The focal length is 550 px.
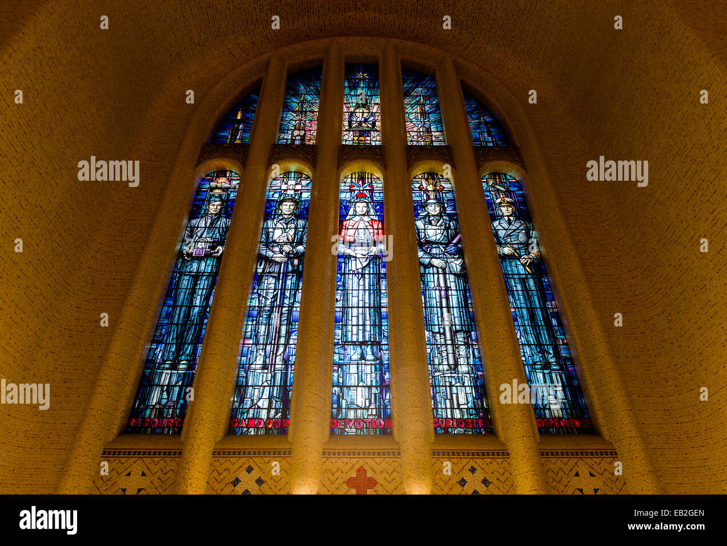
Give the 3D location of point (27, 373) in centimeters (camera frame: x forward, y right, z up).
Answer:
(641, -395, -118)

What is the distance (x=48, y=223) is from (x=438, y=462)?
224 inches

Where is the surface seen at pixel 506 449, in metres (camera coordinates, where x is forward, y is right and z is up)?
(6.20, 1.62, -1.99)

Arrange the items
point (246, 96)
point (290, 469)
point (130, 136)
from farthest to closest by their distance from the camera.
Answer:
point (246, 96)
point (130, 136)
point (290, 469)

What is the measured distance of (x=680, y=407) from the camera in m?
6.47

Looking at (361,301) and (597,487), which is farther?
(361,301)

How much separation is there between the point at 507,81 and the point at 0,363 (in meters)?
9.74

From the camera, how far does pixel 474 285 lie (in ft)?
25.1

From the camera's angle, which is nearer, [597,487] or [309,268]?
[597,487]

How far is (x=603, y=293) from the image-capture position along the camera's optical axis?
7.57m

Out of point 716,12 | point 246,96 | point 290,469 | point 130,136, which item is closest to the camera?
point 290,469

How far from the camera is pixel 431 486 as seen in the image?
5725 mm

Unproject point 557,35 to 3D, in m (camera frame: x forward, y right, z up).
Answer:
(10.12, 3.59, 4.40)

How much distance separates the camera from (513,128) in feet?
33.4

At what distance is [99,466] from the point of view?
6020 mm

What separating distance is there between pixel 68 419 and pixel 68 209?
2.88 m

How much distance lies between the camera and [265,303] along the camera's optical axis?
7.59m

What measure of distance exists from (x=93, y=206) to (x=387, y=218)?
436cm

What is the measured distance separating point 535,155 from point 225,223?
17.3ft

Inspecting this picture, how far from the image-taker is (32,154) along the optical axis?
22.1 ft

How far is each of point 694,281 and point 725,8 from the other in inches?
144

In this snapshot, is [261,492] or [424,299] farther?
[424,299]

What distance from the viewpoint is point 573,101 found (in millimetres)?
9994
